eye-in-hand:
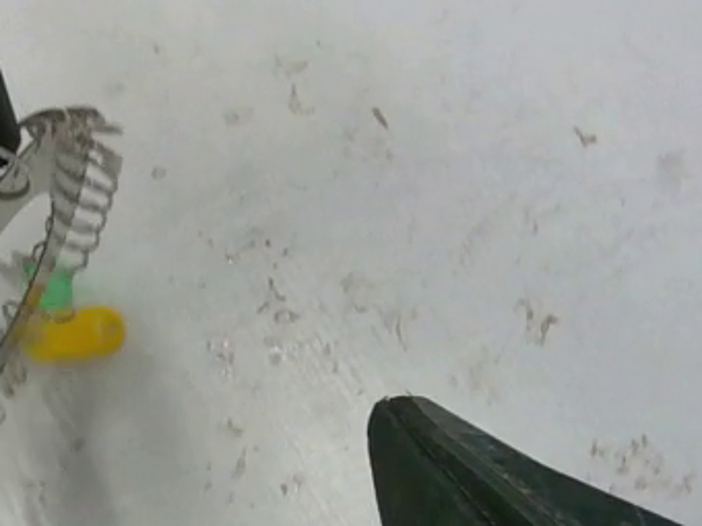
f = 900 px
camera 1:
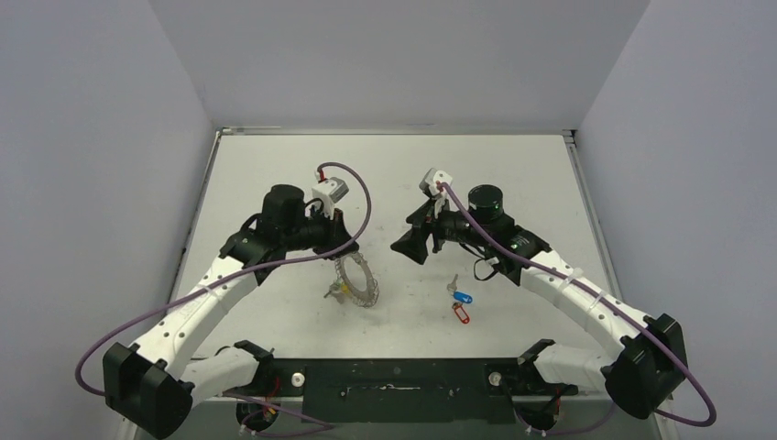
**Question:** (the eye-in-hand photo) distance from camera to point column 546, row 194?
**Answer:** 42.9 centimetres

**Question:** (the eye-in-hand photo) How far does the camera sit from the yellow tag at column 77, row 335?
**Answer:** 38.8 centimetres

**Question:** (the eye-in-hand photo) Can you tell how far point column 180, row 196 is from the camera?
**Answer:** 43.0 centimetres

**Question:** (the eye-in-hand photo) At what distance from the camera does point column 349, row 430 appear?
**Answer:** 37.9 centimetres

